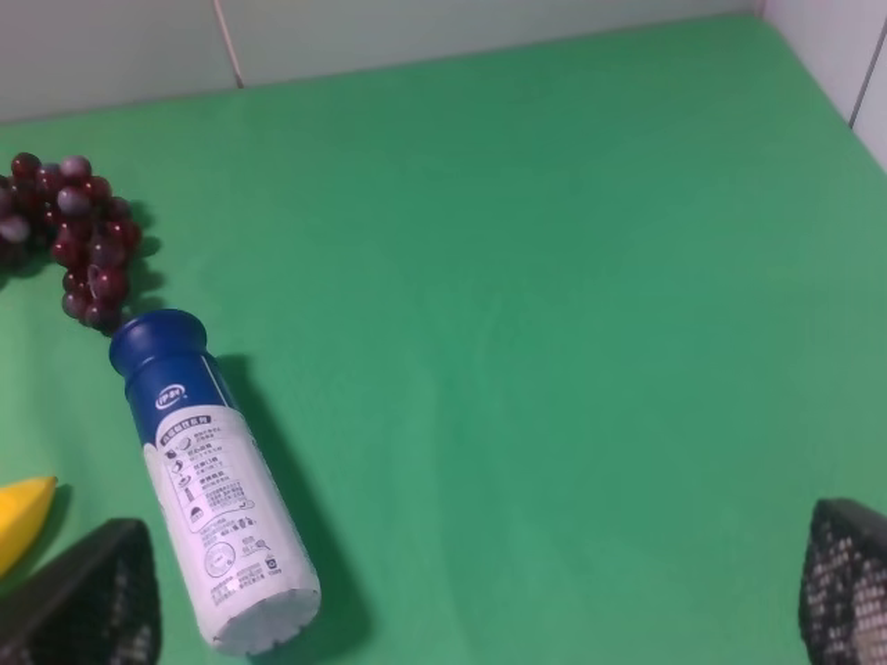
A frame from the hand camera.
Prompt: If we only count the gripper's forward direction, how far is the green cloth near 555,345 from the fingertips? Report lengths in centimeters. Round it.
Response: About 31 centimeters

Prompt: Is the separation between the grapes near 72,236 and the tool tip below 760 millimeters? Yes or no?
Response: Yes

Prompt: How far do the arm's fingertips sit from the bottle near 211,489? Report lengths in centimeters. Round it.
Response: About 26 centimeters

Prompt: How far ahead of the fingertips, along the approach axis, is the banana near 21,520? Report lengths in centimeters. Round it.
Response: About 22 centimeters

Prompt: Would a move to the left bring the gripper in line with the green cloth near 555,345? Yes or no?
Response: No

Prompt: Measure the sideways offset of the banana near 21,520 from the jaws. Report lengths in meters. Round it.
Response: Left: 0.19 meters

